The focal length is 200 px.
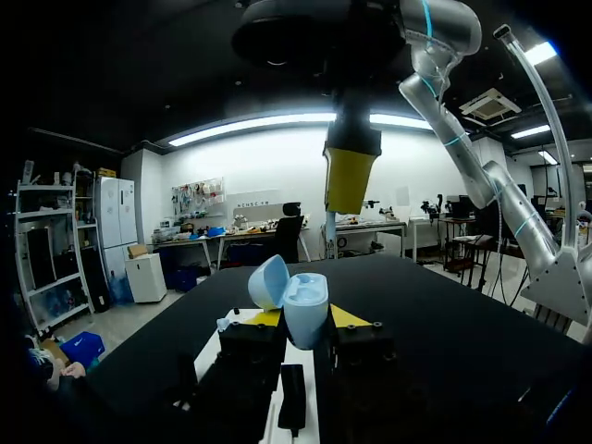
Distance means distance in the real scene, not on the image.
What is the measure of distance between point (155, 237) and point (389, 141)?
440.8 centimetres

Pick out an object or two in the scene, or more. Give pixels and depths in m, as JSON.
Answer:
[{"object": "case", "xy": [302, 307], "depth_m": 0.087}]

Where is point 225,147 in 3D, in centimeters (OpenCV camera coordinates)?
(-151.8, -153.7, 304.1)

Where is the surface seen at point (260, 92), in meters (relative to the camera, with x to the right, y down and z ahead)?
(-0.800, -2.275, 2.503)

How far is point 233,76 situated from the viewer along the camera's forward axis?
2.133 meters

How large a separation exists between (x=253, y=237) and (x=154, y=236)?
1.863 metres

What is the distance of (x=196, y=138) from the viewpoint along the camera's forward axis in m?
2.667

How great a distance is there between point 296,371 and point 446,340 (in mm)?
212

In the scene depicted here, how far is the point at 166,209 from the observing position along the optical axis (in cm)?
304.7

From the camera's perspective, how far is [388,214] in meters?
2.400

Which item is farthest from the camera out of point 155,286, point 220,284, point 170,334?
point 155,286

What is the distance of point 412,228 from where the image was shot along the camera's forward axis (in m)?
2.813

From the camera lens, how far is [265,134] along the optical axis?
3.051 meters

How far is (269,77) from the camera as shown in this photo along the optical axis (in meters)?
2.297

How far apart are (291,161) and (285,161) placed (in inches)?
4.25

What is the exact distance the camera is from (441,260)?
2.858m

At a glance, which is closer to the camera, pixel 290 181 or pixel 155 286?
pixel 155 286
